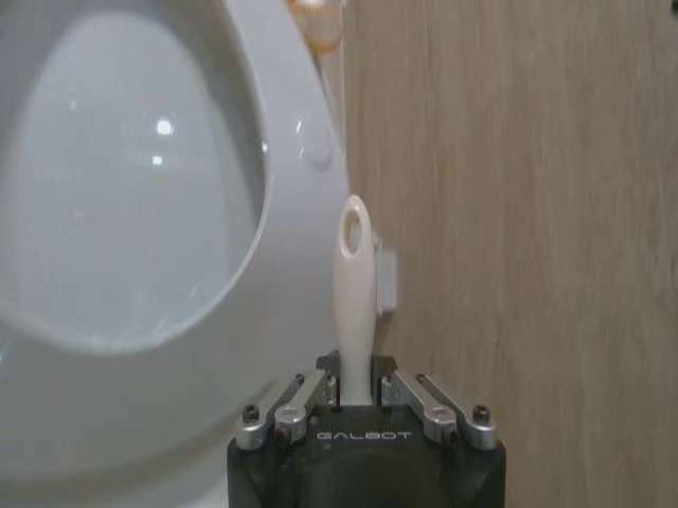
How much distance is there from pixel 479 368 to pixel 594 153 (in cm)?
25.1

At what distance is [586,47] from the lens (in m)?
0.399

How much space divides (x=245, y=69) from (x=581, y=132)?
15.10 inches

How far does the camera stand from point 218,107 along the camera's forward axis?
32.5cm

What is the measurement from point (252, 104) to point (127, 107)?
4.38 inches

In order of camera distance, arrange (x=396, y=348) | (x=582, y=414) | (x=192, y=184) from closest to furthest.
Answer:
(x=192, y=184) < (x=582, y=414) < (x=396, y=348)

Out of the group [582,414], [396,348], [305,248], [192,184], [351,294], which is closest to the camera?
[351,294]

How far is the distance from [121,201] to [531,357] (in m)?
0.469

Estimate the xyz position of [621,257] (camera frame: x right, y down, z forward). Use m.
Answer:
(0.307, -0.001, 0.363)

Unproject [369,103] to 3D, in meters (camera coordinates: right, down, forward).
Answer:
(0.067, -0.250, 0.730)

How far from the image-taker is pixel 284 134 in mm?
278

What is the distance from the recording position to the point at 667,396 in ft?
1.076

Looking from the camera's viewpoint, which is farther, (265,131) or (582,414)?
(582,414)

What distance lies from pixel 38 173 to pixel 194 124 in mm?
120

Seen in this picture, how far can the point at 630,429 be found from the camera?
1.145ft

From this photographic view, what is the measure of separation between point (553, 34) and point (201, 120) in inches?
17.09

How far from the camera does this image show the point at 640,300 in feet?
1.143

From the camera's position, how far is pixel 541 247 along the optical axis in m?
0.430

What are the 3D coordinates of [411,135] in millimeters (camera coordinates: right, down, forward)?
(135, -169, 625)

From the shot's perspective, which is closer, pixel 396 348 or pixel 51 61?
pixel 51 61

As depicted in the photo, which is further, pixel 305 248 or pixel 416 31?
pixel 416 31

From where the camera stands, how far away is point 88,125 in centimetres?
27.4

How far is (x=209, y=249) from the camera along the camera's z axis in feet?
0.983
